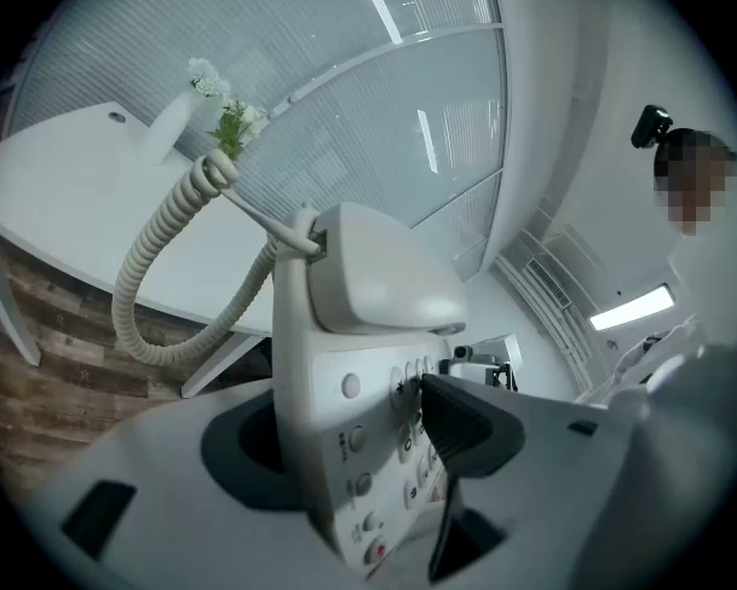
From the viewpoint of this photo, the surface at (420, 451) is 3.4 inches away.
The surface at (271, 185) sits 26.1 inches from the camera.
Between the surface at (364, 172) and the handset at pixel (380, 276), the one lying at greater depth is the surface at (364, 172).
